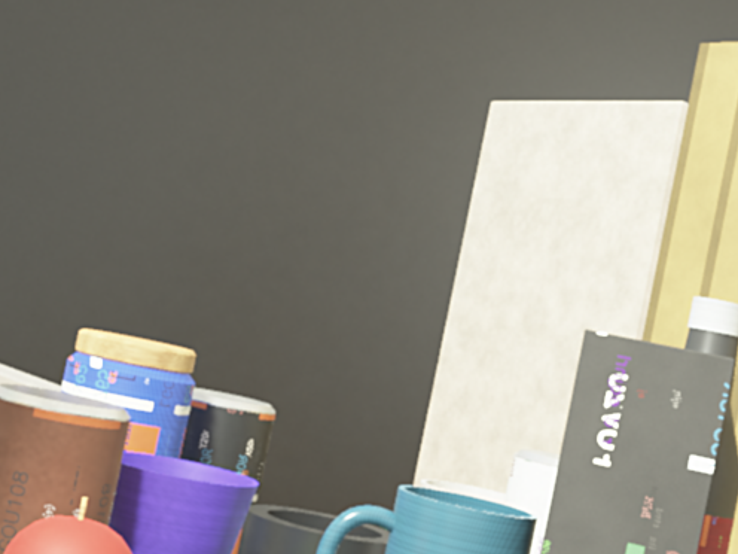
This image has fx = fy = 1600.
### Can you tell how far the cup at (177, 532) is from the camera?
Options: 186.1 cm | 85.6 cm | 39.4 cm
85.6 cm

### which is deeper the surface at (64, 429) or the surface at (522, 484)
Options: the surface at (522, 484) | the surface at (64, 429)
the surface at (522, 484)

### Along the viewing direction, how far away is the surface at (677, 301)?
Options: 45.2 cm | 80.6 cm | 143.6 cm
143.6 cm

